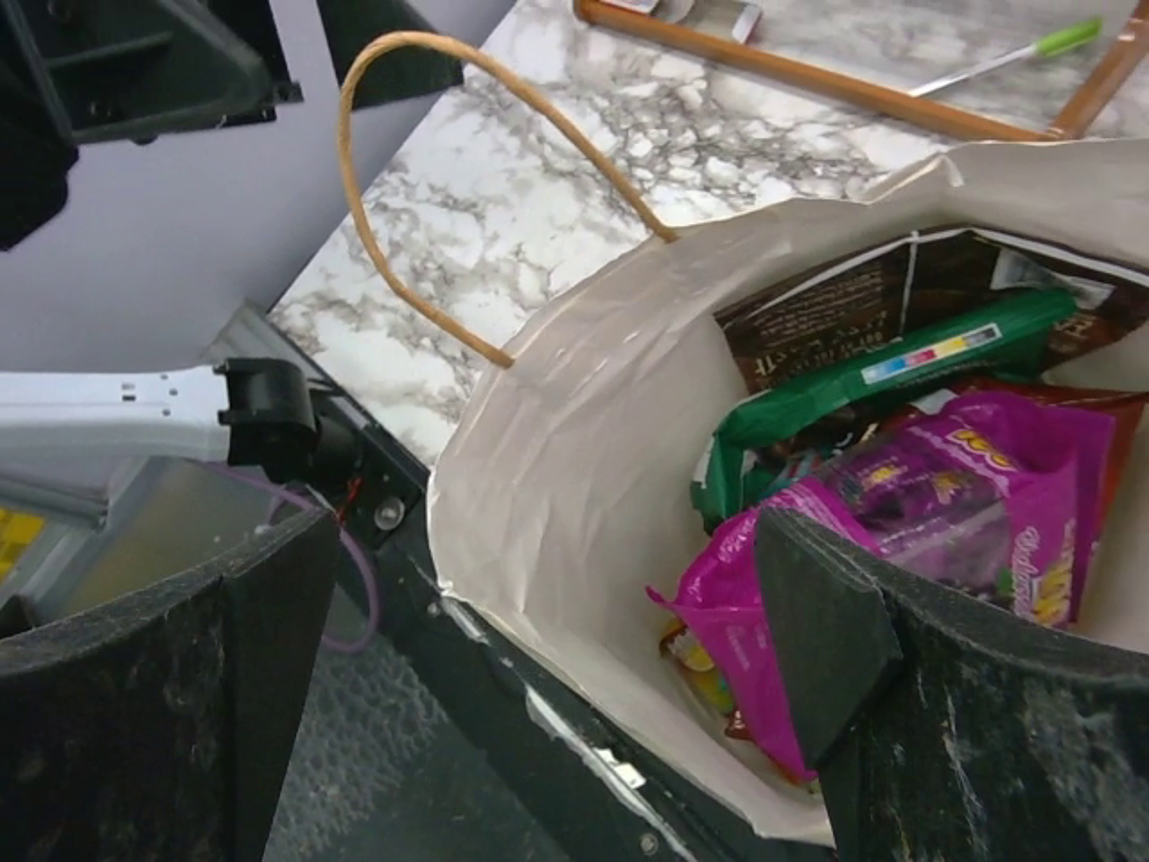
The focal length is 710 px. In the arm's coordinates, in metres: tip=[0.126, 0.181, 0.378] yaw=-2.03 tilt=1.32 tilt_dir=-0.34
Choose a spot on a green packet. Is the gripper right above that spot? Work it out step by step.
Green packet: pixel (1002, 336)
Where the gripper would land: (707, 617)
Error right in the image ≈ 0.125 m
Error up in the image ≈ 0.105 m
Image right, in the arm's axes = (cos(yaw), sin(yaw)) = (cos(-2.03), sin(-2.03)) = (-0.443, -0.896)
Image up, in the arm's axes = (-sin(yaw), cos(yaw)) = (0.896, -0.443)
Move = error right × image right + error up × image up = 0.125 × (-0.443, -0.896) + 0.105 × (0.896, -0.443) = (0.039, -0.159) m
Goal = tip + move = (0.126, 0.181) + (0.039, -0.159) = (0.165, 0.022) m
Distance to move = √(0.039² + (-0.159)²) = 0.164 m
Lined up (within 0.02 m)? 0.164 ≥ 0.02, so no
